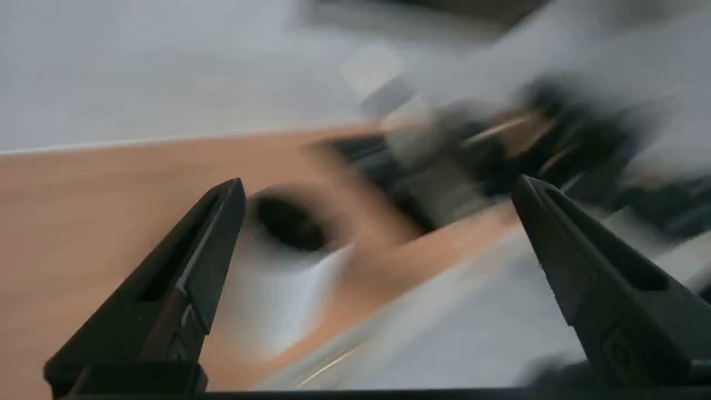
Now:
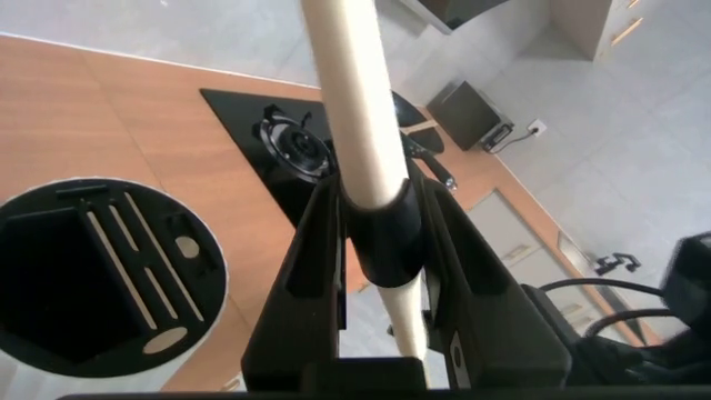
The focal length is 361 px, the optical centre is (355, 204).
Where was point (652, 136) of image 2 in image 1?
out of view
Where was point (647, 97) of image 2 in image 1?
out of view
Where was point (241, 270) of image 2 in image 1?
[333, 266]
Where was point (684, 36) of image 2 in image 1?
out of view
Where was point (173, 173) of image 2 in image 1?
hidden
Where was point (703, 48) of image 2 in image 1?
out of view
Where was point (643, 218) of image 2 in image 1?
out of view
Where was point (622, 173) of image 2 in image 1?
out of view
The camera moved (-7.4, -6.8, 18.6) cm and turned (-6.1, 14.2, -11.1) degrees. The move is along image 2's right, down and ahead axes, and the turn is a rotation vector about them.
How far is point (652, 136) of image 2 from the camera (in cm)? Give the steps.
Same point in image 1: out of view, so can't triangulate
Estimated depth ≈ 157.6 cm
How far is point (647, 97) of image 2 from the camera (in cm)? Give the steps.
Same point in image 1: out of view, so can't triangulate
Estimated depth ≈ 156.3 cm
